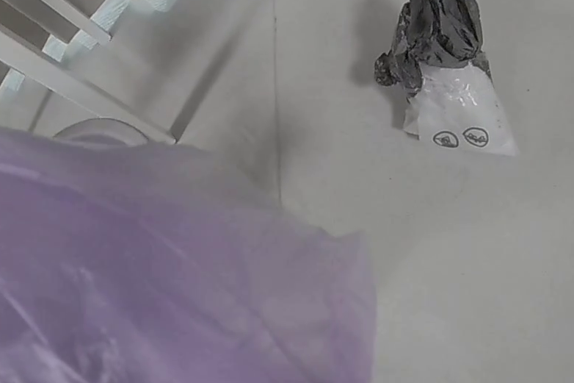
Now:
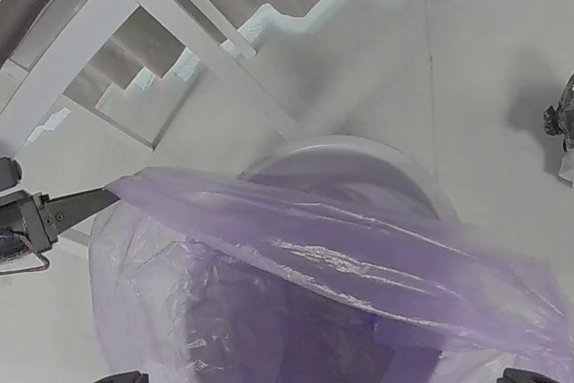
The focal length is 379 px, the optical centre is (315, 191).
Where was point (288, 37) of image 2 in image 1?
[141, 18]
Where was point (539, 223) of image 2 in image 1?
[387, 187]
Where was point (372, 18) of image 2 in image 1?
out of view
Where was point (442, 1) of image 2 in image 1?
out of view
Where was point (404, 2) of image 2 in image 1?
out of view
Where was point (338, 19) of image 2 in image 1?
out of view
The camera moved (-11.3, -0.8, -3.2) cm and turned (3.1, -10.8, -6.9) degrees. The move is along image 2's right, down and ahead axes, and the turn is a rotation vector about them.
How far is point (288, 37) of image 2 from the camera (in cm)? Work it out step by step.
In image 1: (141, 18)
Lens distortion: too large to triangulate
Depth ≈ 77.7 cm
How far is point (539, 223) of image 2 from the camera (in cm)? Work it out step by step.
In image 1: (387, 187)
Lens distortion: too large to triangulate
Depth ≈ 39.6 cm
